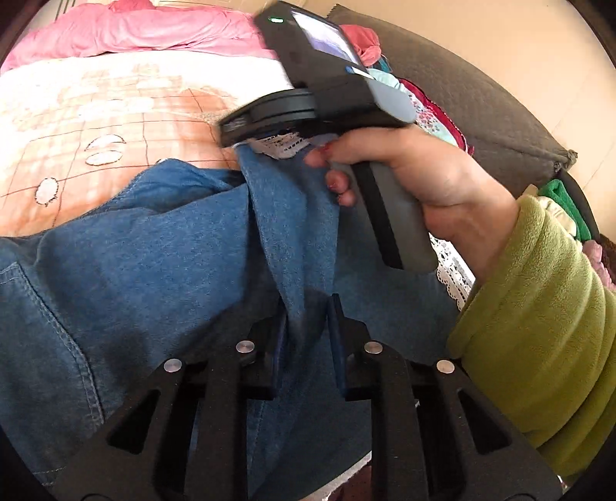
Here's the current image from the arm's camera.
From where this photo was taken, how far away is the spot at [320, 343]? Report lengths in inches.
4.7 in
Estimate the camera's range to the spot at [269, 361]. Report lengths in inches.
2.8 in
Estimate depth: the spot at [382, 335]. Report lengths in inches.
5.6 in
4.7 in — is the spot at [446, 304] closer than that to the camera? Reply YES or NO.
NO
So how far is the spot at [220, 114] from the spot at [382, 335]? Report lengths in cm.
28.8 cm
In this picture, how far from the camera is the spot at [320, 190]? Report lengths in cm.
17.5 cm
